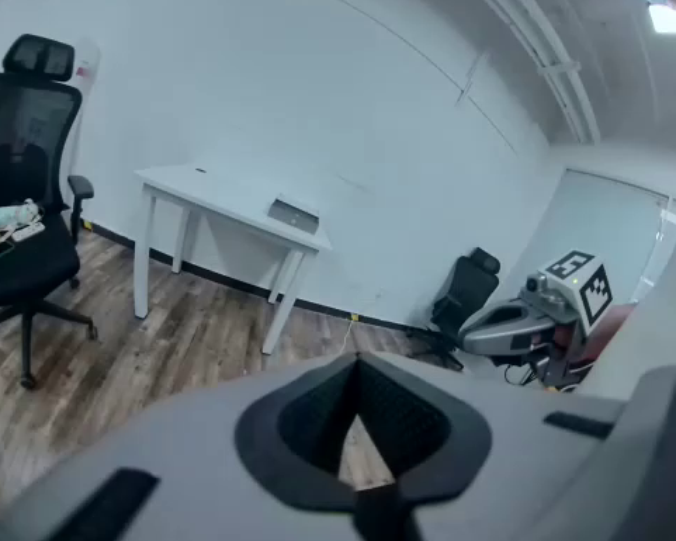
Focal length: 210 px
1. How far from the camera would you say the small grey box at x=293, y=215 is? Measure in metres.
0.90 m
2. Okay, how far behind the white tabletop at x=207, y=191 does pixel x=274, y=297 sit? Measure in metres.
0.78 m
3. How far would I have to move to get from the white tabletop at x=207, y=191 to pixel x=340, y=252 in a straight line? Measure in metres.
0.97 m
